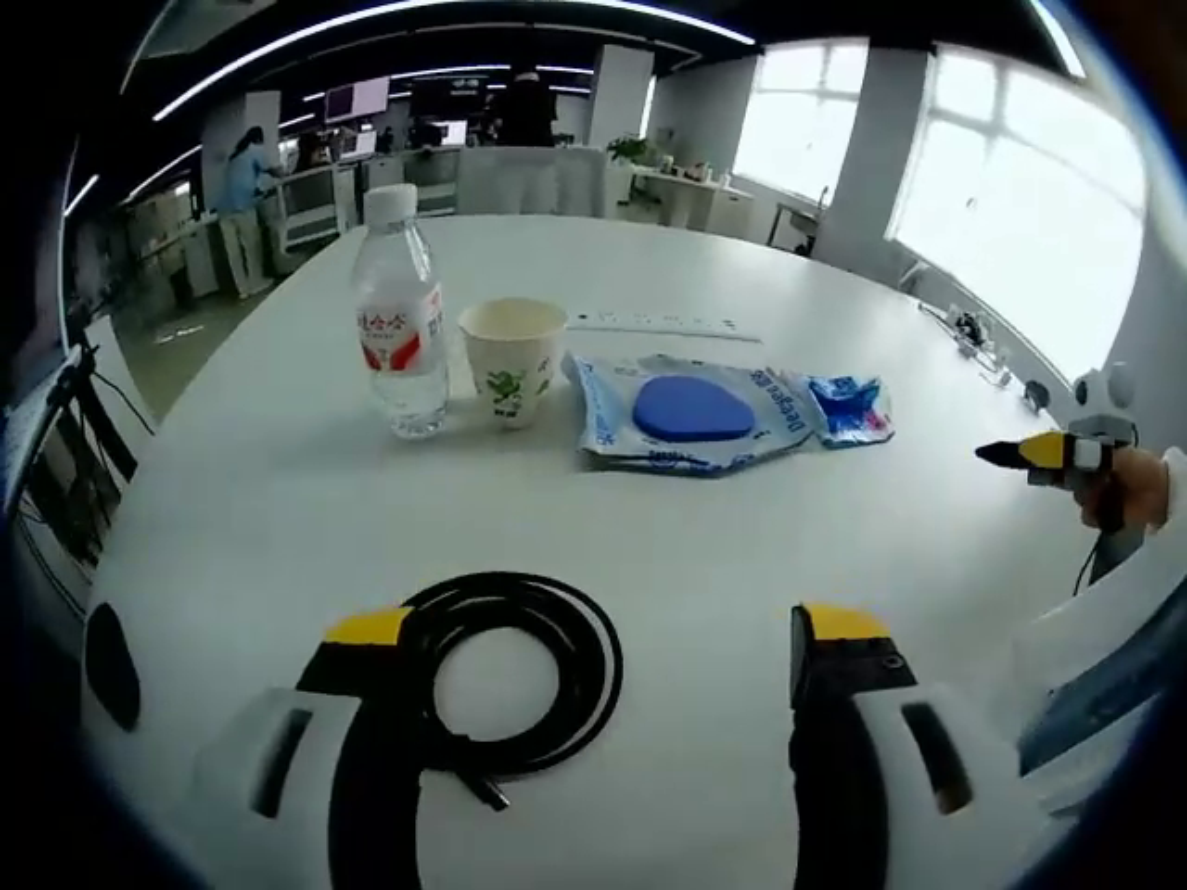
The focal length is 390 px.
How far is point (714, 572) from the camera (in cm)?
22.6
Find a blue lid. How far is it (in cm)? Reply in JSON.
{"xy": [677, 408], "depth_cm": 31.7}
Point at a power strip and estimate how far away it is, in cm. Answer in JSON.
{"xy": [637, 323], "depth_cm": 44.5}
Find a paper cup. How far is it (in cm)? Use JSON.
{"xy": [529, 347], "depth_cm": 23.8}
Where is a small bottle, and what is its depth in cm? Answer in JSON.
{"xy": [394, 279], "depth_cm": 18.6}
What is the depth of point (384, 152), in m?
2.323
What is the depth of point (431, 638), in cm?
16.7
